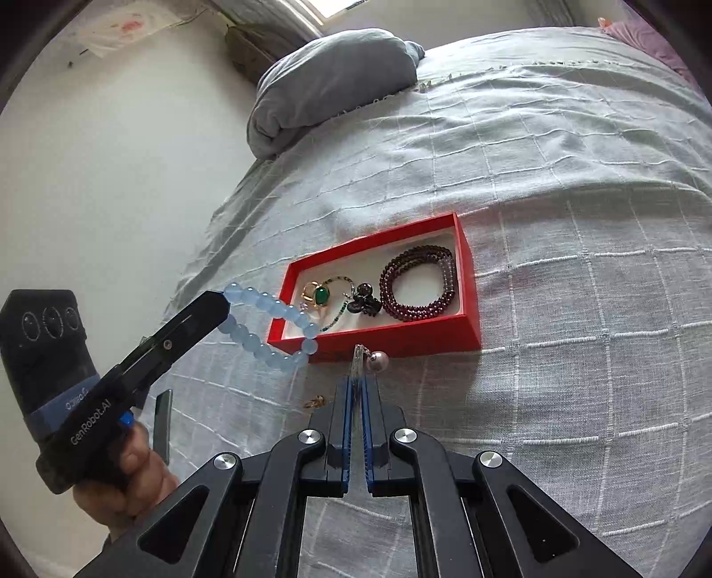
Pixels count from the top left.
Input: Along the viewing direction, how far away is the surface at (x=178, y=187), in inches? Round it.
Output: 47 in
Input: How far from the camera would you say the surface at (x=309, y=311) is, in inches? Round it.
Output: 10 in
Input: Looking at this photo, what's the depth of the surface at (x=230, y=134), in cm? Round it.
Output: 144 cm
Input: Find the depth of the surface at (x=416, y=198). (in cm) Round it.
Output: 31 cm
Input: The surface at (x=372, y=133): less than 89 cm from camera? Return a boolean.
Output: True
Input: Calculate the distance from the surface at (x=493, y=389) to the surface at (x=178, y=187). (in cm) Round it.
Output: 169 cm
